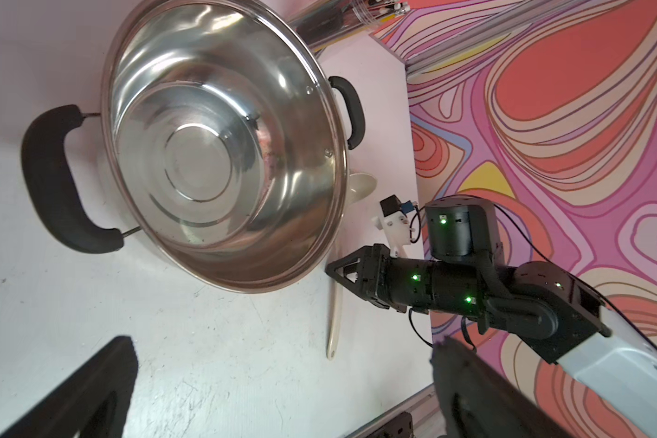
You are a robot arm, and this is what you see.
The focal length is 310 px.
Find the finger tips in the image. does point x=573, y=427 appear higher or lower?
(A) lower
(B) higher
A
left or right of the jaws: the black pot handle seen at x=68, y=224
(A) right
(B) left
B
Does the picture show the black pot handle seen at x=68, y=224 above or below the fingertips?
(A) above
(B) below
A
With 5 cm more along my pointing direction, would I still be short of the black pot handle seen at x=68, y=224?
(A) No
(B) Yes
B
